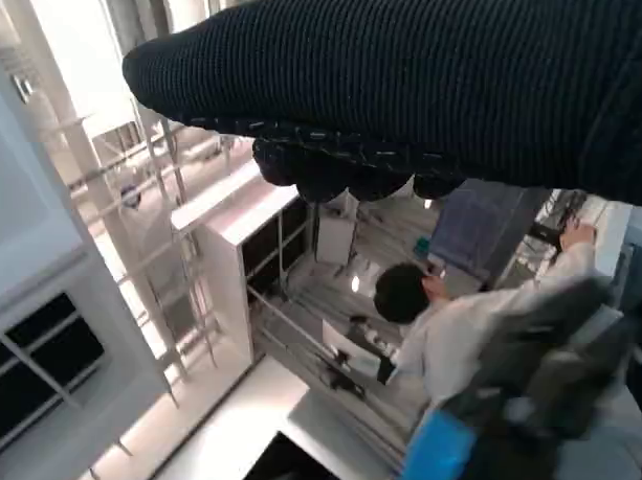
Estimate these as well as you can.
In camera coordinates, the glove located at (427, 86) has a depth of 6cm.
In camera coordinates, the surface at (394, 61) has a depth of 6cm.
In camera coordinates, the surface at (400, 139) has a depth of 7cm.
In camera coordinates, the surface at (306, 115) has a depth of 7cm.
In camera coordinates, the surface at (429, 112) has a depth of 6cm.
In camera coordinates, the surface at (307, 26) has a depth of 6cm.
